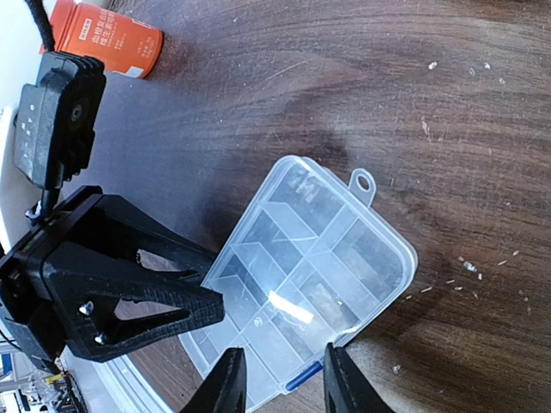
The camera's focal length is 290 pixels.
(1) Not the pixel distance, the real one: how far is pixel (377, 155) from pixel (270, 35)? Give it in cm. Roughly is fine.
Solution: Best guess: 9 centimetres.
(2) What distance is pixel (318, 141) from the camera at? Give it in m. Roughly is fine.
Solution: Looks like 0.12 metres.
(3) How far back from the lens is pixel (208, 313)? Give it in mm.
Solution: Pixel (208, 313) sits about 125 millimetres away.
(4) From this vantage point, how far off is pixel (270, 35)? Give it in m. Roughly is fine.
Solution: Its depth is about 0.14 metres.
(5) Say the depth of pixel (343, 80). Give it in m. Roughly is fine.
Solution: About 0.12 metres from the camera.
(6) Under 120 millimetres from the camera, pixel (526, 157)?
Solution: Yep.
